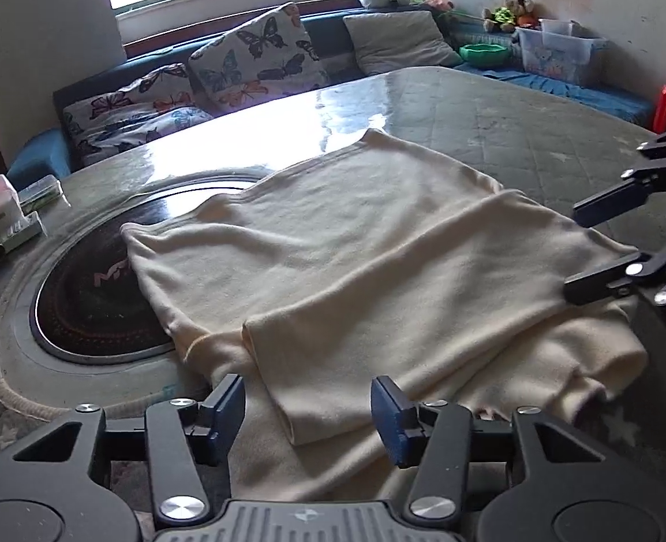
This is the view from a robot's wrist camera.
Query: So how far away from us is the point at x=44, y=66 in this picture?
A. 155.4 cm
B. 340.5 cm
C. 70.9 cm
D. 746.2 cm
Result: A. 155.4 cm
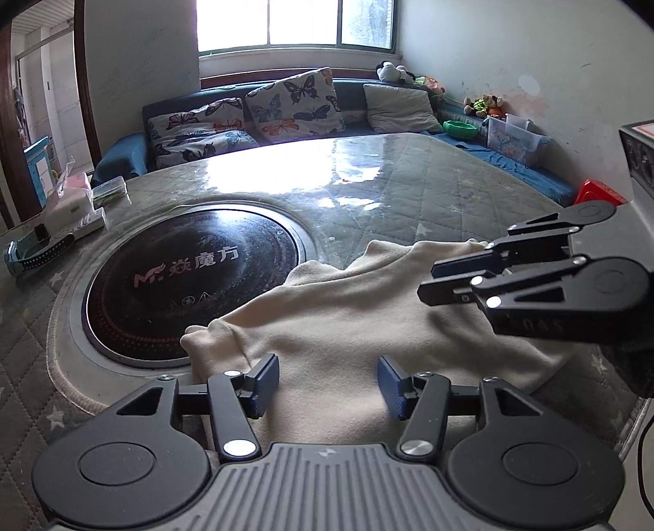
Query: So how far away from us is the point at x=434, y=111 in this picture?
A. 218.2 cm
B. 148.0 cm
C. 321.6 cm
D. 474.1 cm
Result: A. 218.2 cm
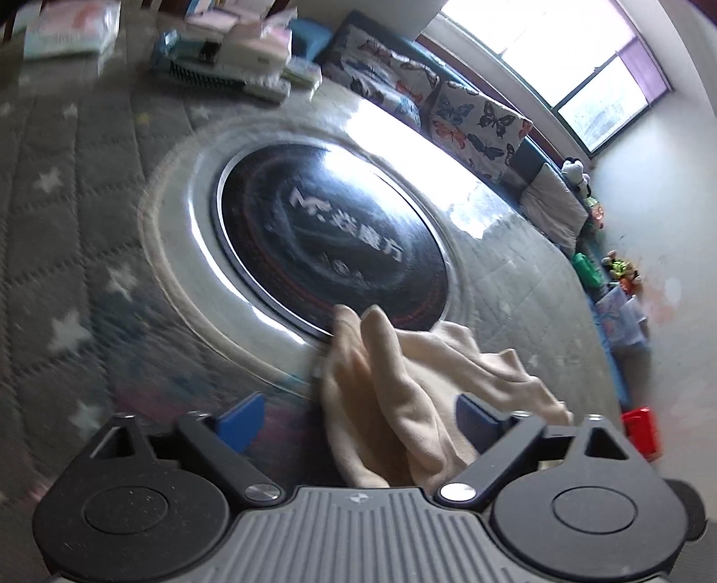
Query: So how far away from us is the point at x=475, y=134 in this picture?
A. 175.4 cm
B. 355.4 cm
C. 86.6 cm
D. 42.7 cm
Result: A. 175.4 cm
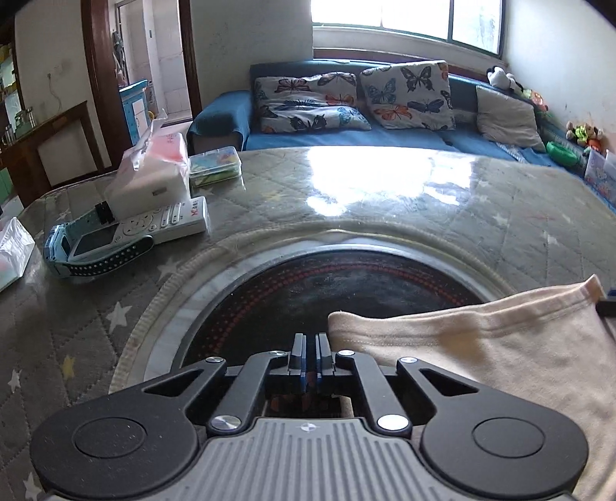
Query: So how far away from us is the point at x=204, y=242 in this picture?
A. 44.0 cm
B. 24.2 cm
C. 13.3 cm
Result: B. 24.2 cm
